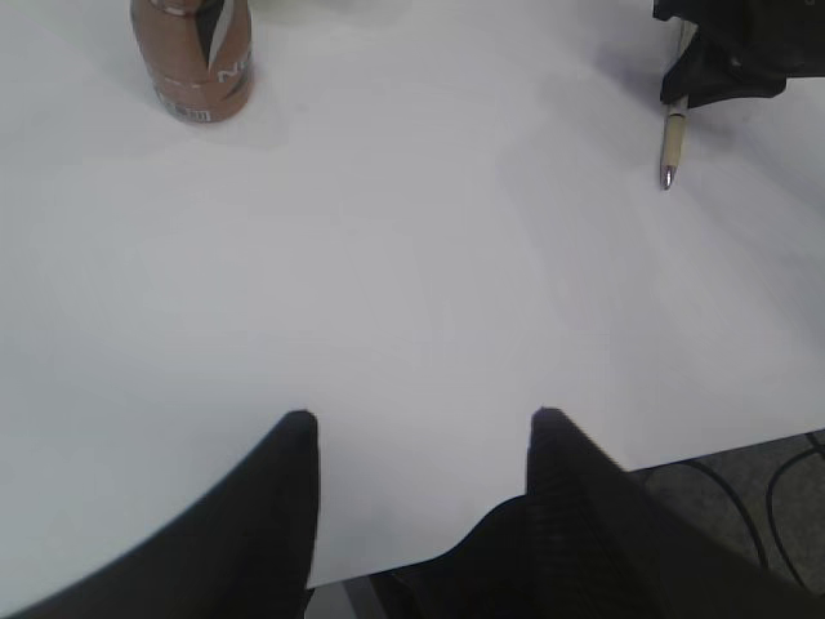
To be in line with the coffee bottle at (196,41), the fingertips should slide 10.4 centimetres left.
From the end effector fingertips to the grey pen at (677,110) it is 40.6 centimetres.
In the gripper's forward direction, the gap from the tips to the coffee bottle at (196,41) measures 21.6 centimetres.
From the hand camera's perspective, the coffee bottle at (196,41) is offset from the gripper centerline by 7.3 centimetres up.
